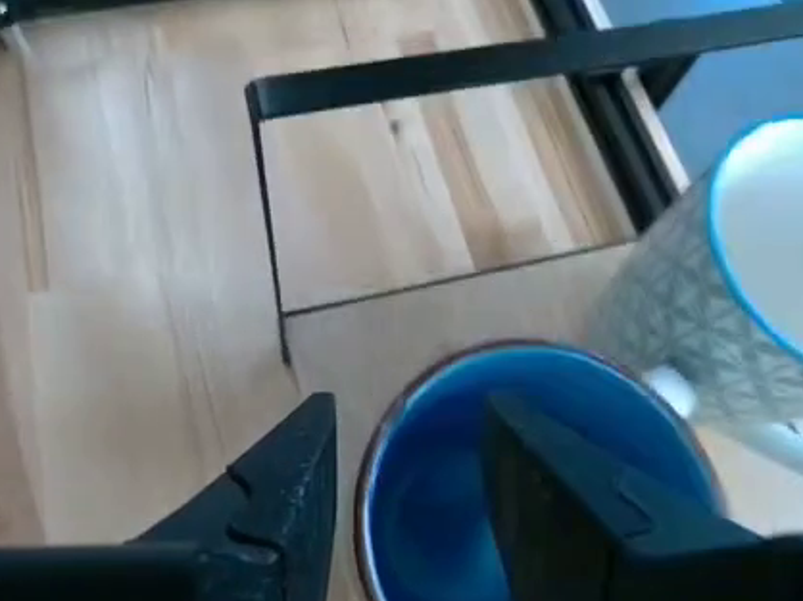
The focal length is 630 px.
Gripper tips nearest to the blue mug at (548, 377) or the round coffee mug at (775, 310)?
Looks like the blue mug.
